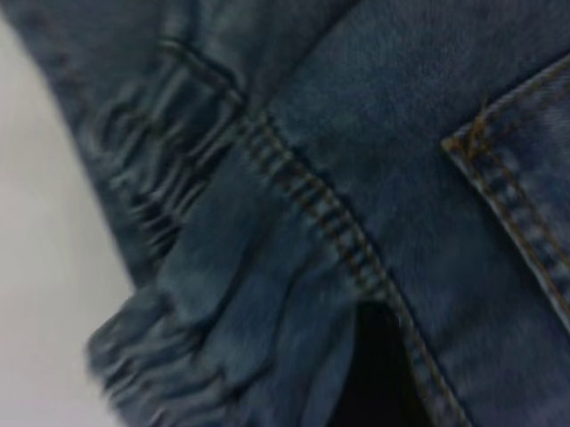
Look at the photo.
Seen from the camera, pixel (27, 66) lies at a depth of 23.4 cm.
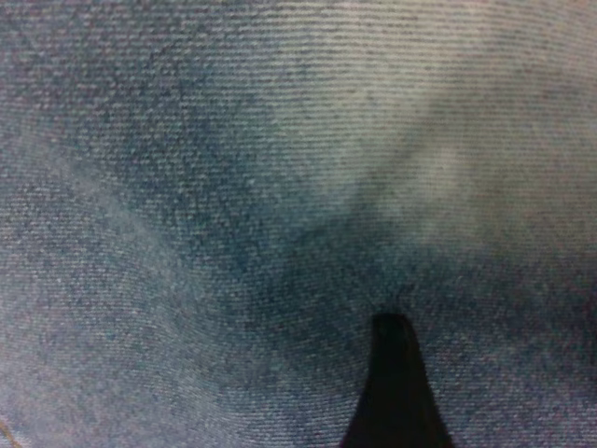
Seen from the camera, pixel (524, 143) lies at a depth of 11.0 cm.
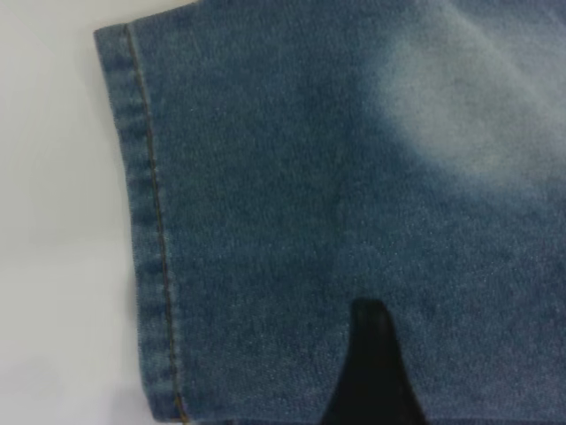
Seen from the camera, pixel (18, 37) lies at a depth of 25.2 cm.
